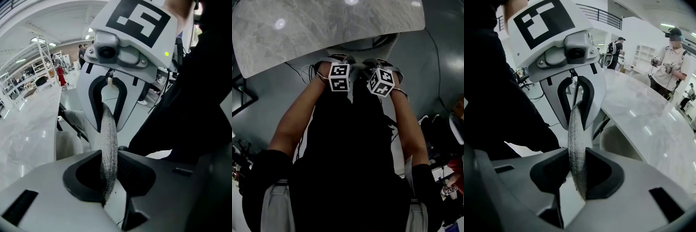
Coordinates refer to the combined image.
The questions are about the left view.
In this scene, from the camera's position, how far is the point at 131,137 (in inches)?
38.41

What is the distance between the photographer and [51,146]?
11.4 centimetres

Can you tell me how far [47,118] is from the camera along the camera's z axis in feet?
0.54

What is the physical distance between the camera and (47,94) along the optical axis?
25.8 cm

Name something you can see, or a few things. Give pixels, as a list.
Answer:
- backrest [109,136]

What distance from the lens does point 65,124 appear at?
962mm

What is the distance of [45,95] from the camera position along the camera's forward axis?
24.9 centimetres

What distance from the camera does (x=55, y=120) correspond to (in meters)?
0.17

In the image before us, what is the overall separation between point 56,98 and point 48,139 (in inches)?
8.10

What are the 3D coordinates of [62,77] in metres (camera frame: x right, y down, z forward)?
(-2.144, -1.624, 2.065)

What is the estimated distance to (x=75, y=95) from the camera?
156.3cm

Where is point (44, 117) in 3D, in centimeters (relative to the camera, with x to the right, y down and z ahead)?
(-24.7, 0.5, 16.3)
